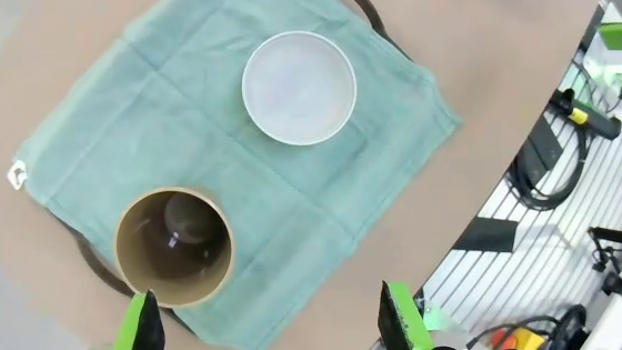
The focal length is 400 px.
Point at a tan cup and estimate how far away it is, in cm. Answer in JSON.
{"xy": [174, 246], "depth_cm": 42.8}
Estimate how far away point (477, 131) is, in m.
0.49
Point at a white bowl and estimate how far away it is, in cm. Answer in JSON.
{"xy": [298, 77], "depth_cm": 40.2}
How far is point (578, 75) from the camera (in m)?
0.68
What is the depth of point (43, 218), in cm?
40.4
